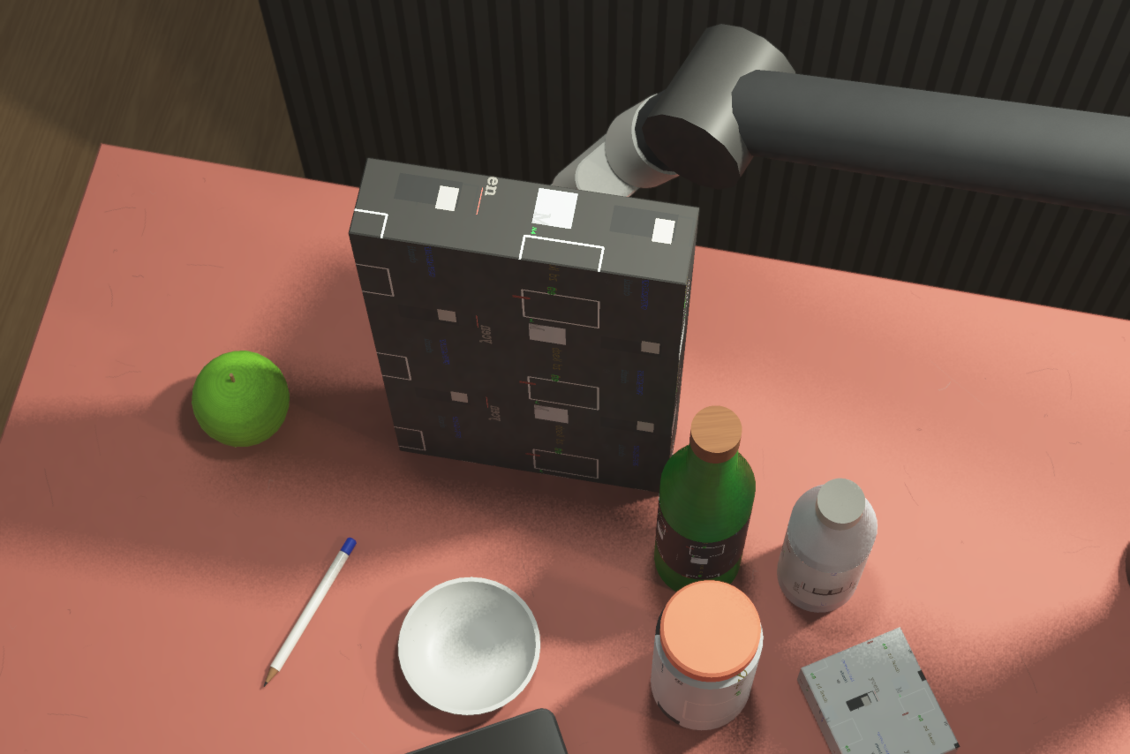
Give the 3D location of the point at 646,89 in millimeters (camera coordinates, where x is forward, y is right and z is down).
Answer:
(1928, 79, -276)

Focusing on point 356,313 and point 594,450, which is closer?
point 594,450

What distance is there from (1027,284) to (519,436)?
3.100 feet

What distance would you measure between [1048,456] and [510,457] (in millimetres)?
379

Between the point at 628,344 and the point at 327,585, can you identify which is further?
the point at 327,585

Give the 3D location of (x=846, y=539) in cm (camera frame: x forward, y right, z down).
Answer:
(126.2, 17.7, 10.2)

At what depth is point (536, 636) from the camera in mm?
1339

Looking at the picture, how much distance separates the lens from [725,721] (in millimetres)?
1322

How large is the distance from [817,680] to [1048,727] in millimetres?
160

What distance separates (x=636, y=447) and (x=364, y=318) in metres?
0.250

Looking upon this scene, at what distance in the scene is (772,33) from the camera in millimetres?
1800

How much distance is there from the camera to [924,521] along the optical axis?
1.393 m

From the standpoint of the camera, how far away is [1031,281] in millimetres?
2119

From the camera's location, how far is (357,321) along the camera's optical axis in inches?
57.49

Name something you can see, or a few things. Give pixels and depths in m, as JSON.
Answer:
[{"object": "bottle", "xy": [826, 546], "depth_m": 1.266}]

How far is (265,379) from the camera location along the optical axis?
4.529ft

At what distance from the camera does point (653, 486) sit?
4.574 ft

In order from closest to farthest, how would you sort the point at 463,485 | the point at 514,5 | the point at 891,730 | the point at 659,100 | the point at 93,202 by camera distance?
the point at 659,100 → the point at 891,730 → the point at 463,485 → the point at 93,202 → the point at 514,5
